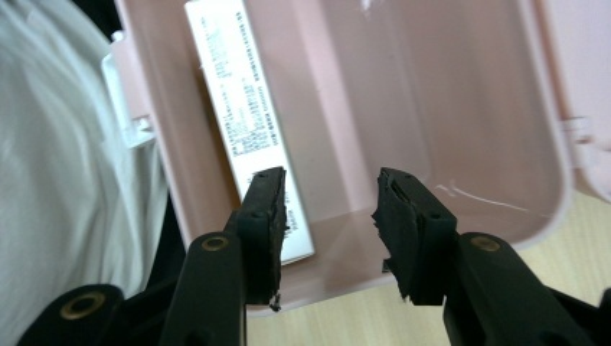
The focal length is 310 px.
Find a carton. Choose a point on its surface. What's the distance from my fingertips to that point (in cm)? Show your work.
Where the fingertips would meet: pixel (329, 190), depth ~ 11.2 cm
Carton: pixel (248, 123), depth ~ 15.6 cm
Forward = object depth - fingertip depth = 15.6 - 11.2 = 4.4 cm
Right of the fingertips ~ -3.7 cm
Down from the fingertips ~ -3.1 cm
Distance = sqrt(forward**2 + right**2 + down**2) = sqrt(4.4**2 + (-3.7)**2 + (-3.1)**2) = 6.5 cm
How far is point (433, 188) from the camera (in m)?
0.246
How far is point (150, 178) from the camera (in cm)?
29.3
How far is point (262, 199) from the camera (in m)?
0.081
